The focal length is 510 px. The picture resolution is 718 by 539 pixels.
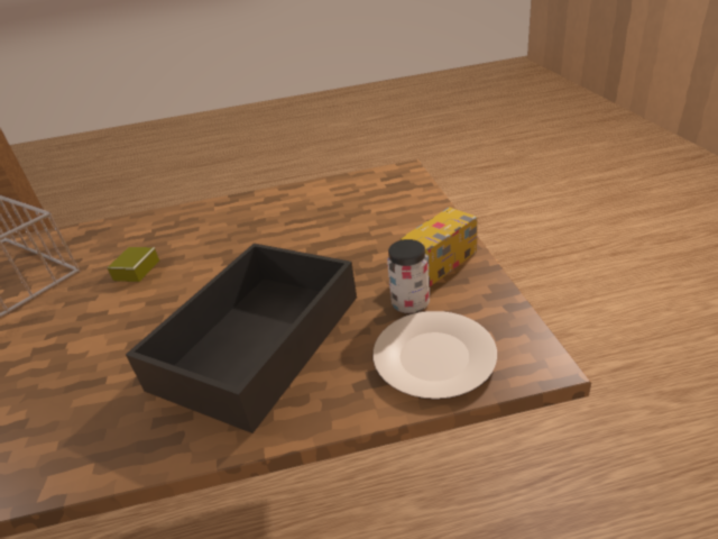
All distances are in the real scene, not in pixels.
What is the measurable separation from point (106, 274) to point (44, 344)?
0.202 metres

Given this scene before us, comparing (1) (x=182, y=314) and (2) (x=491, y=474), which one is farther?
(2) (x=491, y=474)

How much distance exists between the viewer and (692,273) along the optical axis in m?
2.176

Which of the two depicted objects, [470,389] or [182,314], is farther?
[182,314]

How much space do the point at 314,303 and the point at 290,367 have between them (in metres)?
0.099

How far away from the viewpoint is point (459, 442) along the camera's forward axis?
1629 mm

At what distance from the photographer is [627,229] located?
250.1cm

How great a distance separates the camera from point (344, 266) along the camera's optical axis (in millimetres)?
826

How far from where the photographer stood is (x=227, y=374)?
2.488 ft

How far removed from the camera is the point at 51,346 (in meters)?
0.866

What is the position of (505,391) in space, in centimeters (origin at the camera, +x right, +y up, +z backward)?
(19.3, -16.0, -67.7)

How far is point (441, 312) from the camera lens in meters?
0.799

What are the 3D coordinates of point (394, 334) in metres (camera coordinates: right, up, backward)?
(0.053, -0.097, -0.776)

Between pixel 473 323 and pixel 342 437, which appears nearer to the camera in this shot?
pixel 342 437

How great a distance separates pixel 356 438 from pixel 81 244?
2.786 ft

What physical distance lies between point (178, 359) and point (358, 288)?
0.316 m

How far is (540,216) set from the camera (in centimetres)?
269.8

